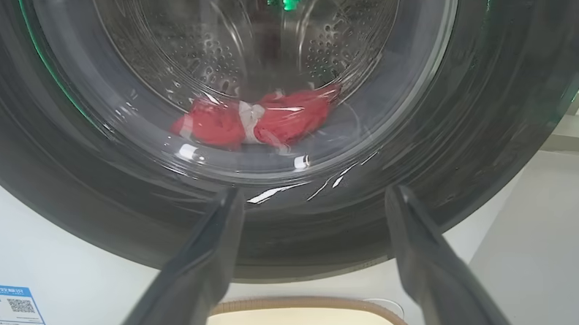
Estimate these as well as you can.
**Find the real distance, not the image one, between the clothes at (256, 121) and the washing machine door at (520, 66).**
24.6 cm

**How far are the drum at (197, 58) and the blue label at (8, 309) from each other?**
38.3 cm

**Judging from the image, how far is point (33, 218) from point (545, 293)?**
86.4 cm

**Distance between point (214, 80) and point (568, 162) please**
138.8 cm

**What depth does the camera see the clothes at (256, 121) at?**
38.3 cm

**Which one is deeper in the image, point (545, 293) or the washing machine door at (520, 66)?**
Point (545, 293)

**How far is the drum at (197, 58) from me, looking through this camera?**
35.6 cm

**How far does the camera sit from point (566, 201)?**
99.4 cm

